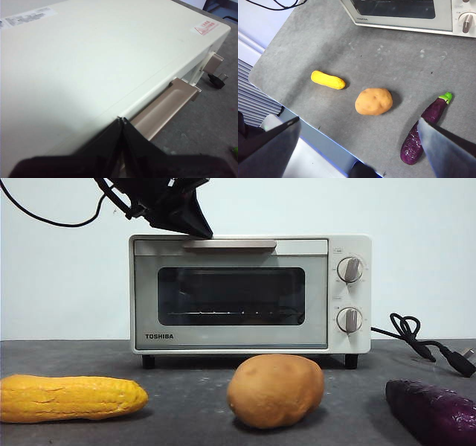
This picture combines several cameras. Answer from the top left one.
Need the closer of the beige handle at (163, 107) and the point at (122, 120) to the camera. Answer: point
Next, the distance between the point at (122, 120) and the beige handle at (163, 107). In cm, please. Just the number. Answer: 5.8
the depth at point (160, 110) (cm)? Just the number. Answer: 16.0
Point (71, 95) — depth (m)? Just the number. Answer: 0.145
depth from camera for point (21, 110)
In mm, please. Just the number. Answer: 133
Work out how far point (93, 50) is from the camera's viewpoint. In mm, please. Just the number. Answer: 188
